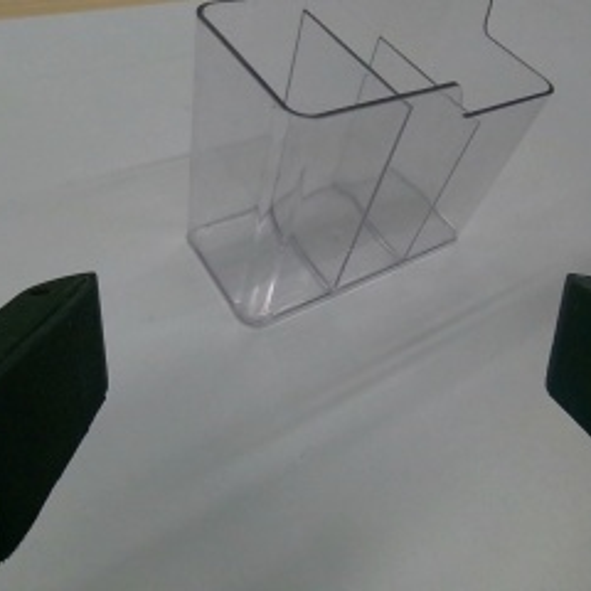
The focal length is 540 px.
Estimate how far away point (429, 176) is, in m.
0.198
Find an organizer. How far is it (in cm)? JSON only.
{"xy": [348, 151], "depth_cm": 15.6}
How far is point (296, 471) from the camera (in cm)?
18.5
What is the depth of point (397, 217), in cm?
21.1
